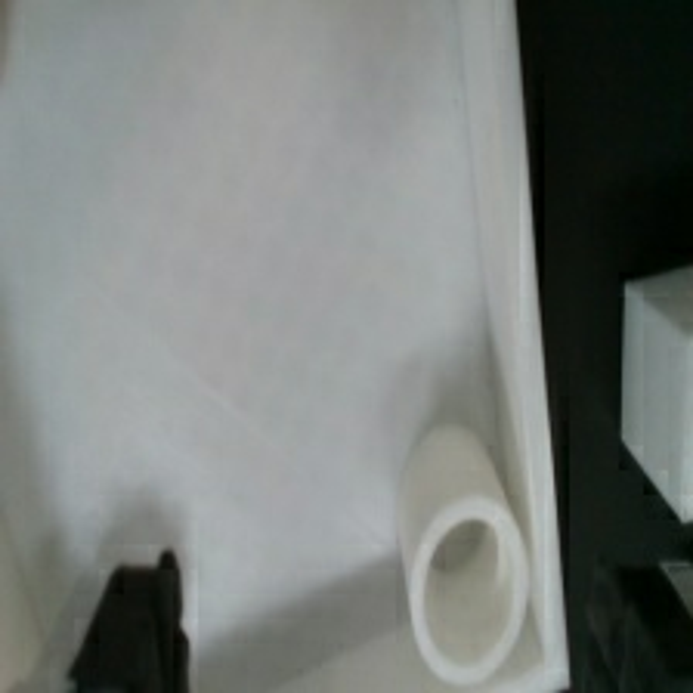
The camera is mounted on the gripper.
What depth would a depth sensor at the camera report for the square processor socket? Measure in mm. no square processor socket in this image
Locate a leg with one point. column 450, row 484
